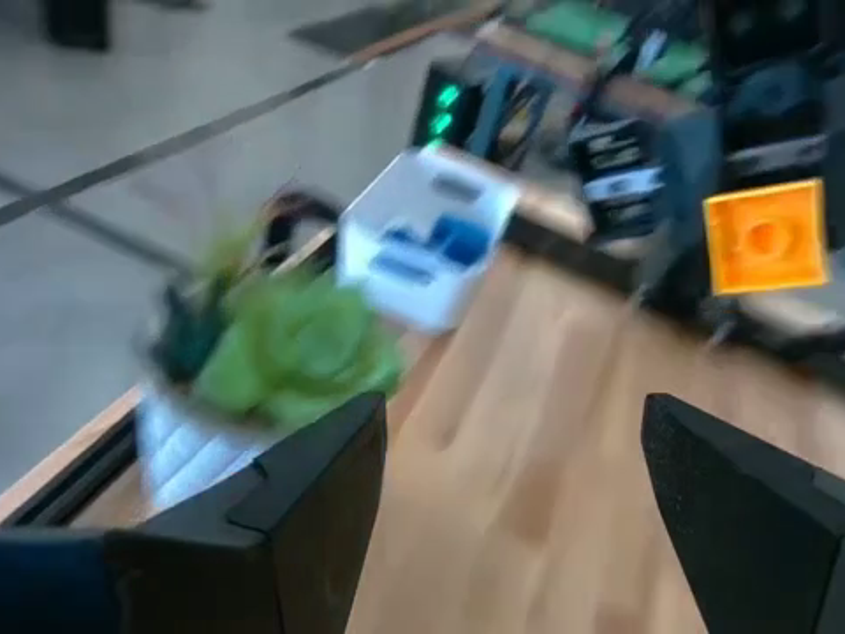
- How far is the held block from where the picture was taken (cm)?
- 20.3 cm
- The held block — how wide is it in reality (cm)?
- 4.0 cm
